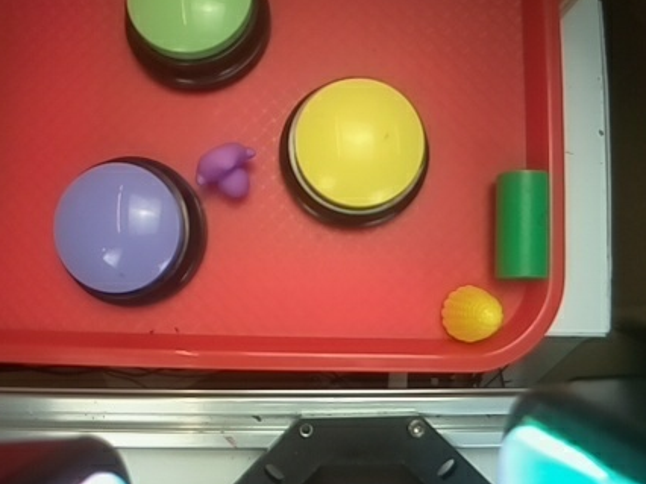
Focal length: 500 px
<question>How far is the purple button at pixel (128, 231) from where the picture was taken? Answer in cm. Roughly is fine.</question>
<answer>About 26 centimeters from the camera.</answer>
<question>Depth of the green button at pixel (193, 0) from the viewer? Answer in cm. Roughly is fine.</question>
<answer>The green button at pixel (193, 0) sits about 27 centimeters away.</answer>
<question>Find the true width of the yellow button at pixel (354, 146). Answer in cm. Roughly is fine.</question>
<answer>It measures about 7 centimeters.</answer>
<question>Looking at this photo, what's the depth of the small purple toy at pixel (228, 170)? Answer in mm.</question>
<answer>It's roughly 272 millimeters from the lens.</answer>
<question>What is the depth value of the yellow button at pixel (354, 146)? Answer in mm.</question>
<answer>About 266 millimeters.</answer>
